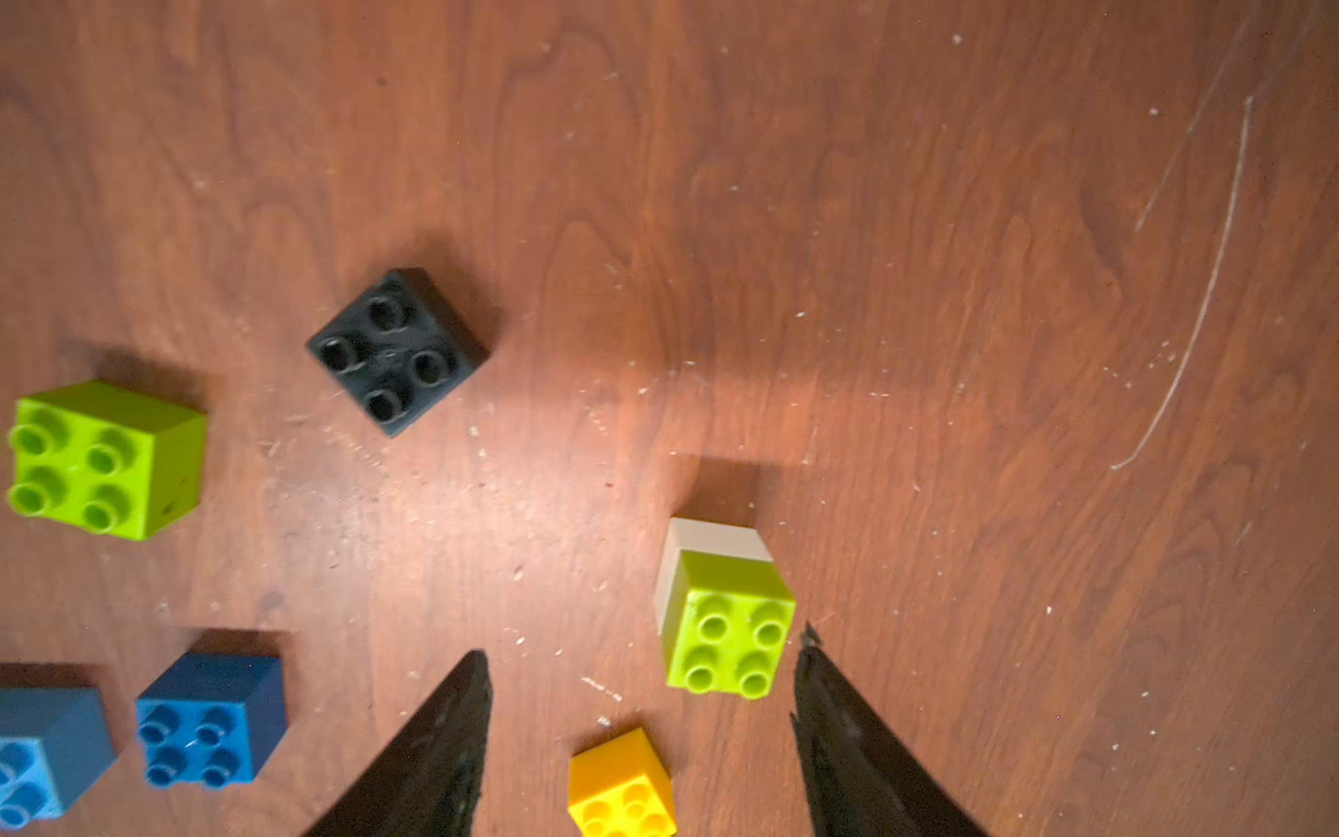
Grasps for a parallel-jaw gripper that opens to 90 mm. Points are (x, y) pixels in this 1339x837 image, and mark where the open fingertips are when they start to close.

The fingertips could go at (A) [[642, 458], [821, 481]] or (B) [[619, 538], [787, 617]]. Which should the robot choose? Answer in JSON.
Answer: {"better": "B", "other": "misses"}

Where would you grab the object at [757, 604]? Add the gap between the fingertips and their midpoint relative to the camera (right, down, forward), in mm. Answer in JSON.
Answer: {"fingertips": [[596, 621], [823, 575]], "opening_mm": 79, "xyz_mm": [19, 58, 160]}

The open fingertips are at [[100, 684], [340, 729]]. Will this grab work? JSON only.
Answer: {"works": true}

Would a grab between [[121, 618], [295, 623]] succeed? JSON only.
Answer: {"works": false, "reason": "misses"}

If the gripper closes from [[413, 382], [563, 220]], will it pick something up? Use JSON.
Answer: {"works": false, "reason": "finger_hits_object"}

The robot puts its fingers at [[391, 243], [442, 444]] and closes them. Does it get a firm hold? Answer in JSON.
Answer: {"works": true}

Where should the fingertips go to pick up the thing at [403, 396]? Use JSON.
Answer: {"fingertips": [[342, 407], [484, 289]]}

